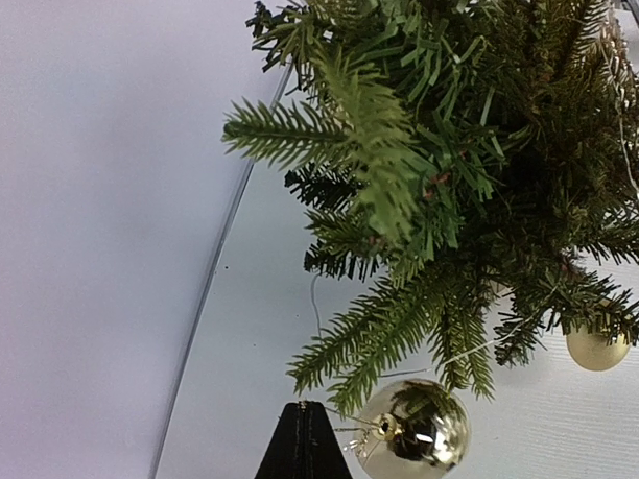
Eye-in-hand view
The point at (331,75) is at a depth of 6.8 cm.
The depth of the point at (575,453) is 27.8 cm.
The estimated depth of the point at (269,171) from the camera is 60.1 cm.
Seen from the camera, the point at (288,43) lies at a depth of 9.1 cm.
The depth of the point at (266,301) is 51.5 cm.
